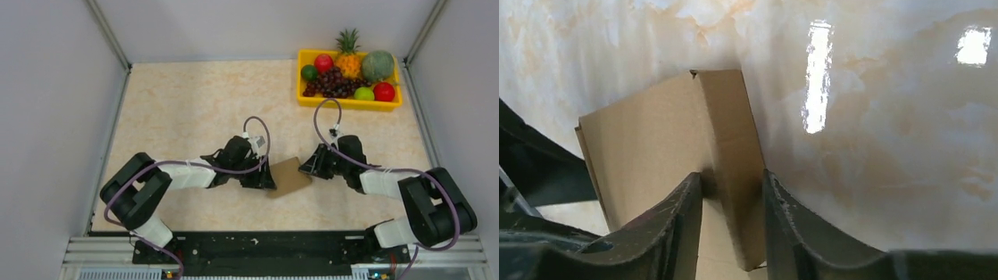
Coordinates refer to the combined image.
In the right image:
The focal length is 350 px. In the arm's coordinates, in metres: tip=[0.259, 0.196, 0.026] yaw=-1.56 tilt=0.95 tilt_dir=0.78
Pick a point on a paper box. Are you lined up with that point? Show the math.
Paper box: at (657, 148)
Spot straight below the gripper: (733, 180)
Offset right in the image ~ -0.042 m
Offset up in the image ~ 0.006 m
Image right, in the arm's axes = (cos(yaw), sin(yaw)) = (cos(-1.56), sin(-1.56)) = (0.011, -1.000)
Image up, in the arm's axes = (-sin(yaw), cos(yaw)) = (1.000, 0.011)
Move = offset right * image right + offset up * image up = -0.042 * (0.011, -1.000) + 0.006 * (1.000, 0.011) = (0.006, 0.042) m
Target = tip + move = (0.259, 0.196) + (0.006, 0.042) = (0.265, 0.238) m
Distance to move = sqrt(0.006**2 + 0.042**2) = 0.042 m
Lined up (within 0.02 m)? 0.042 >= 0.02, so no
